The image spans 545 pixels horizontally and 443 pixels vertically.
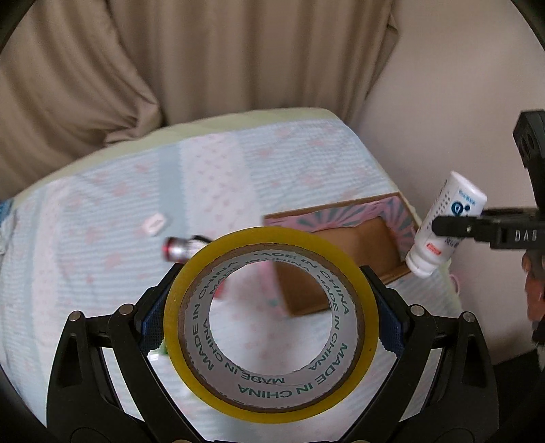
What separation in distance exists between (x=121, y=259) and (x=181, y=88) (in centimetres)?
54.6

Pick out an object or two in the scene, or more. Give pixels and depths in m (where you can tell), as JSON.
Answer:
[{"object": "bottle", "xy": [427, 245]}, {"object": "yellow tape roll", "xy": [271, 324], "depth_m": 0.348}]

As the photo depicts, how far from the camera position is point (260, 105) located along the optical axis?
76.1 cm

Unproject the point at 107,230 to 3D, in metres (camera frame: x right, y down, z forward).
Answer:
(-0.407, 0.050, 0.402)

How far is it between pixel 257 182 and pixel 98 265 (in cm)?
45.2

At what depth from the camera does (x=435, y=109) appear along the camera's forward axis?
0.444 m

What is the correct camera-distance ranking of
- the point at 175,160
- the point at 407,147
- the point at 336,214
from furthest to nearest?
the point at 407,147 > the point at 175,160 > the point at 336,214

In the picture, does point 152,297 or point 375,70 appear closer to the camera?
point 152,297

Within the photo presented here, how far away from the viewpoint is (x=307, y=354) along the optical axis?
0.318m

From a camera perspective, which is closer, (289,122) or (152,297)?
(152,297)

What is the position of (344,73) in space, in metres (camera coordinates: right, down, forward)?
(0.287, -0.537, 0.658)

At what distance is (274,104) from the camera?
2.538 ft

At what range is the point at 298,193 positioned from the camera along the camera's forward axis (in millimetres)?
505

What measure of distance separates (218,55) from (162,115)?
28.4cm

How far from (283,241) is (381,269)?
0.418 metres

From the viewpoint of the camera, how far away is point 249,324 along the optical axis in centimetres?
34.4

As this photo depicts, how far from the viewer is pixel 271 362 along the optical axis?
1.004 ft

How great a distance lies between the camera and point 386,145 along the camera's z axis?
2.346 ft
